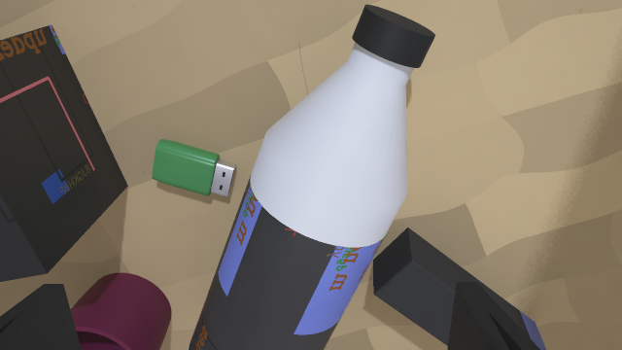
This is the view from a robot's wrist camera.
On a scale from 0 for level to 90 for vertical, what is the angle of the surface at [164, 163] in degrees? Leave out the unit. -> 2
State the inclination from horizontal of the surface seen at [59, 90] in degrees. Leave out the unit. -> 90
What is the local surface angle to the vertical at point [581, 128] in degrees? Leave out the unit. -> 90
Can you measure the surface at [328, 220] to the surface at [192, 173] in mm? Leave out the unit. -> 96
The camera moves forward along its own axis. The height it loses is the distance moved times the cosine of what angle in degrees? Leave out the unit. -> 27
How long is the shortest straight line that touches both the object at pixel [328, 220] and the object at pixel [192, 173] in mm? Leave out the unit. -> 16
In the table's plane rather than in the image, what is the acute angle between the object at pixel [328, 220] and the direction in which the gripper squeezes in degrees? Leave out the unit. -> 69
